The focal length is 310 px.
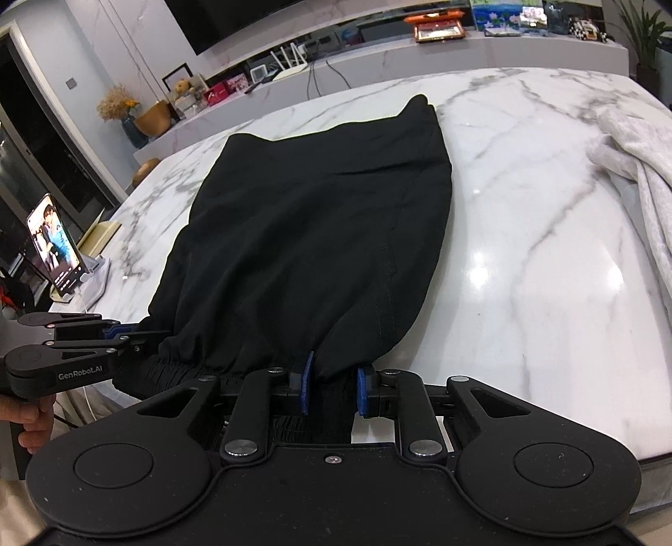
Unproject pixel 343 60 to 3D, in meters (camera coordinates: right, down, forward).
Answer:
(0.040, -1.055, 1.219)

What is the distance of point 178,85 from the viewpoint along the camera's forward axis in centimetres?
167.5

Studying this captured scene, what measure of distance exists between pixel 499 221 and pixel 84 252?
2.318 ft

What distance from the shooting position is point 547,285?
6.06 inches

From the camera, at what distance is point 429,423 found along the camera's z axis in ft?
0.213

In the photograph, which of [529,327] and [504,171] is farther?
[504,171]

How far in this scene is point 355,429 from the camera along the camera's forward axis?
0.132 meters

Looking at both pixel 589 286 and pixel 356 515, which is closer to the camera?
pixel 356 515

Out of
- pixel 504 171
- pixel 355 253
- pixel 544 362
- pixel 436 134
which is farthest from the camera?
pixel 436 134

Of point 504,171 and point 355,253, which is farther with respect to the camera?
point 504,171

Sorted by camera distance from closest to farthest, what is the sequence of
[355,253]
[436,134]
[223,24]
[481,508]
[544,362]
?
[481,508], [544,362], [355,253], [436,134], [223,24]

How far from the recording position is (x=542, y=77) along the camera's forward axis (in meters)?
0.324

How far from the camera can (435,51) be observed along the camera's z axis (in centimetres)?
105.0

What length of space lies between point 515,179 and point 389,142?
119 mm

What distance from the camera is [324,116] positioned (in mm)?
449

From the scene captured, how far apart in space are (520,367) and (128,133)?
2.807 metres

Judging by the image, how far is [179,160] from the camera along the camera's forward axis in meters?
0.648

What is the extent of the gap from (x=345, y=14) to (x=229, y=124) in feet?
3.130

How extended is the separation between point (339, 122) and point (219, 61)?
1.810 m

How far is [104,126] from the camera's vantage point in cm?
186.0

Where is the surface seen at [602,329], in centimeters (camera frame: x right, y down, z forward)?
(14.5, 2.5, 12.3)

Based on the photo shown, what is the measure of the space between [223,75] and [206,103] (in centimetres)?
23.3

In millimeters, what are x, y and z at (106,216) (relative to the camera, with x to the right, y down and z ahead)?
(-2089, -620, 2285)
